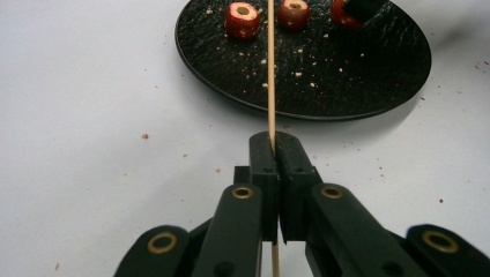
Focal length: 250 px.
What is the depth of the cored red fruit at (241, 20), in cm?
20.6
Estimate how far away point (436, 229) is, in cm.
5.9
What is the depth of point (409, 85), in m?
0.17
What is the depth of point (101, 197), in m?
0.14
